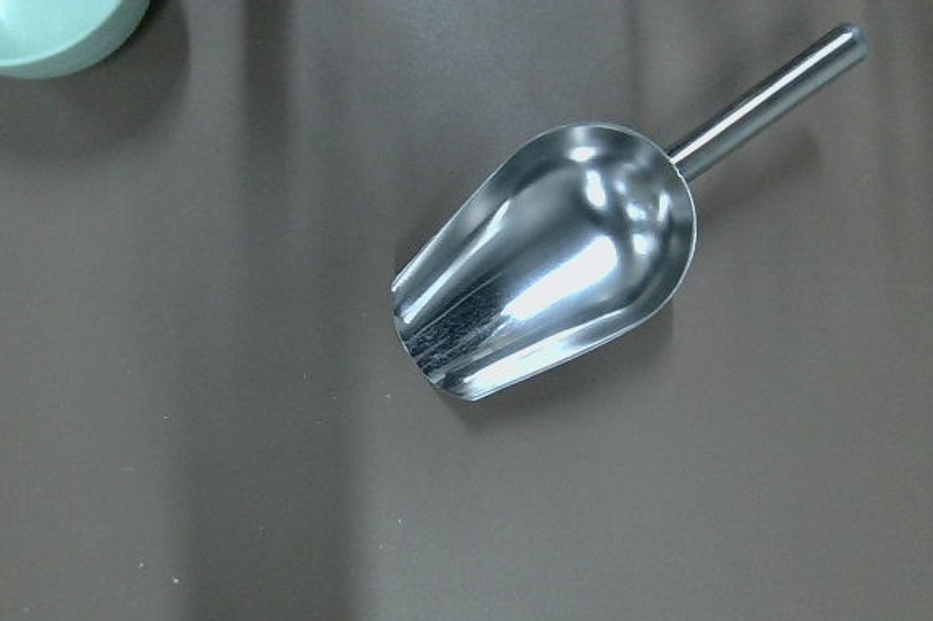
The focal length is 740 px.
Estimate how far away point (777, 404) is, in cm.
36.3
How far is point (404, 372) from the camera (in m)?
0.372
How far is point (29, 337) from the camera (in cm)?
38.2
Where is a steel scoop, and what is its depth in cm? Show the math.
Pixel: (570, 248)
Opposite edges: (567, 127), (693, 254)
Apparent span = sqrt((693 - 567)^2 + (254 - 127)^2) = 179 px
True span ≈ 8.0 cm
Distance from the camera = focal length * true span / apparent span = 740 * 8.0 / 179 = 33.1 cm
